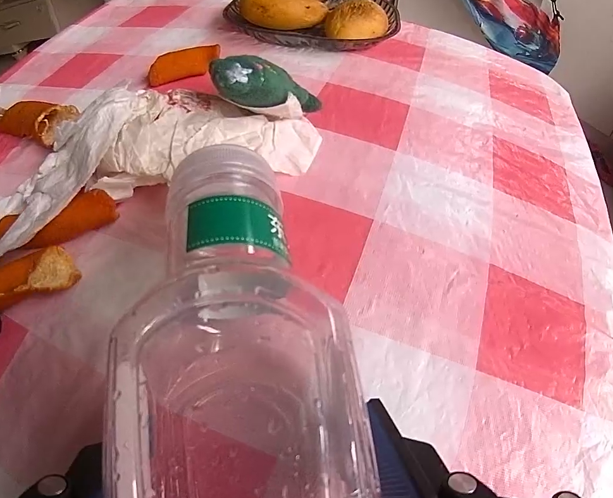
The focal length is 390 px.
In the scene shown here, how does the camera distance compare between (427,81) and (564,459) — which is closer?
(564,459)

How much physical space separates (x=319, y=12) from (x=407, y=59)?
0.08 metres

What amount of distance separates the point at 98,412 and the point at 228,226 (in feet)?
0.26

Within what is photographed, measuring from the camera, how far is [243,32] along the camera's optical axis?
28.2cm

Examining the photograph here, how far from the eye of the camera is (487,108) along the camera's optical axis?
0.793 feet

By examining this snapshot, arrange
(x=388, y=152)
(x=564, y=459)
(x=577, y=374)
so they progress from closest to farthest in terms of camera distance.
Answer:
(x=564, y=459)
(x=577, y=374)
(x=388, y=152)

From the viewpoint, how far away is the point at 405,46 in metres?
0.29

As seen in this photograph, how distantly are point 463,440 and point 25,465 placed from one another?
154 millimetres

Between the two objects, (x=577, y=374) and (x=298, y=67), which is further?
(x=298, y=67)

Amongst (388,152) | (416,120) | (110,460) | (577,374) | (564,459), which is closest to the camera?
(110,460)

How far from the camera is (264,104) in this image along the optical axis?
167 mm

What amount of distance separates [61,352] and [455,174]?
20.0cm

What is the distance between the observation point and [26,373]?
11.4 centimetres

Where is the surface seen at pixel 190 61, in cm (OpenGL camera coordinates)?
(-7.1, 12.6, -22.8)

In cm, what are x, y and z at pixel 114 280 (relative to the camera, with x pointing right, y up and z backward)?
(-7.6, -1.1, -14.2)

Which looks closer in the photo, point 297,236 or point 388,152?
point 297,236

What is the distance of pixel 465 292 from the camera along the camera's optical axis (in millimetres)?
150

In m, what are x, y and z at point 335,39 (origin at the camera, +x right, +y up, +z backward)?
(0.025, 0.152, -0.253)

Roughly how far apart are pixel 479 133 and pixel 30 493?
0.871 ft

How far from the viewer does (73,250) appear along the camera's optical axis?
14.9cm

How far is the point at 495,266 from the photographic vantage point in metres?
0.16

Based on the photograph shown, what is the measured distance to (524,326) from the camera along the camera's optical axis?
14.2 centimetres
